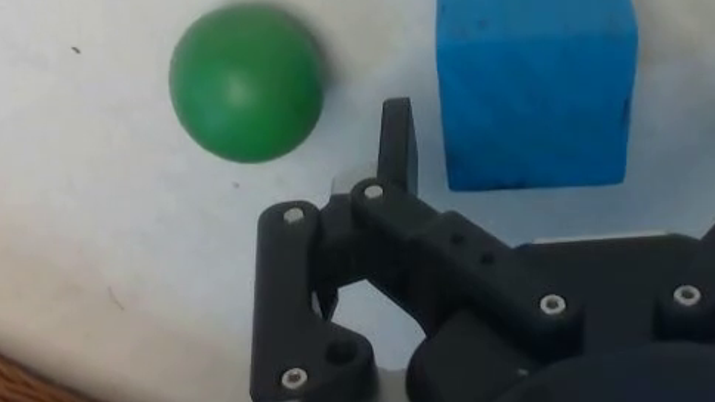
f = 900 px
If the ball at <247, 82> and the cube at <535, 61> traded places, would the ball at <247, 82> then be on the left or right of the cube at <535, 61> in the photo?
Answer:
right
Which border of the image, left or right, is farther from the ball at <247, 82>?
Answer:
right
Turning the picture 90 degrees anticlockwise into portrait, which half would hold the cube at <535, 61>, the top or bottom?
Answer:
top
